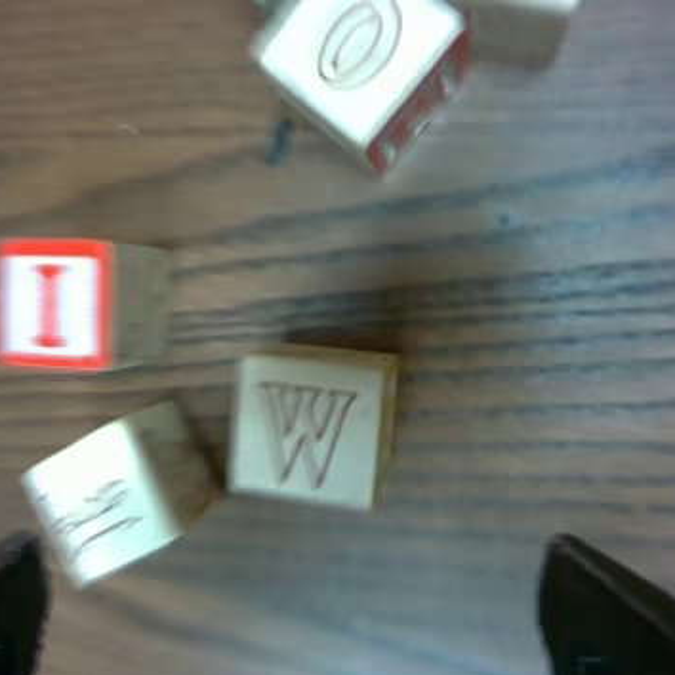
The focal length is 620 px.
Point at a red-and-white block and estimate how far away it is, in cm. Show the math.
Location: (81, 286)
Endpoints: (81, 239), (81, 370)
Size in pixels = 370 - 239 = 131 px
Actual size: about 3.0 cm
Depth = focal length * actual size / size in pixels = 620 * 3.0 / 131 = 14.2 cm
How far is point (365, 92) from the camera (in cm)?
12.0
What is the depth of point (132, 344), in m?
0.149
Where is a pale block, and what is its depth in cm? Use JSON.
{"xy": [361, 58], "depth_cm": 11.9}
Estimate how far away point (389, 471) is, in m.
0.154
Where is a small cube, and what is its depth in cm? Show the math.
Location: (124, 489)
Endpoints: (45, 531), (199, 454)
Size in pixels = sqrt((199 - 45)^2 + (531 - 454)^2) = 172 px
Actual size: about 4.0 cm
Depth = focal length * actual size / size in pixels = 620 * 4.0 / 172 = 14.4 cm
